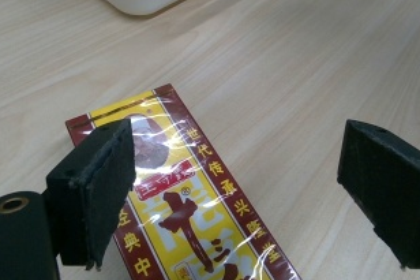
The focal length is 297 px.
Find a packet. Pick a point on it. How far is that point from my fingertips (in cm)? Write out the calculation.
Where the fingertips would meet: pixel (236, 138), depth ≈ 11.4 cm
Packet: pixel (195, 194), depth ≈ 13.4 cm
Forward = object depth − fingertip depth = 13.4 − 11.4 = 2.0 cm
Right of the fingertips ≈ -1.7 cm
Down from the fingertips ≈ 2.7 cm
Straight-line distance = √(forward² + right² + down²) = √(2.0² + (-1.7)² + 2.7²) = 3.8 cm
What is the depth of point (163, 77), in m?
0.202
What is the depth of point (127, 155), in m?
0.093
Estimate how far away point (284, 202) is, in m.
0.165
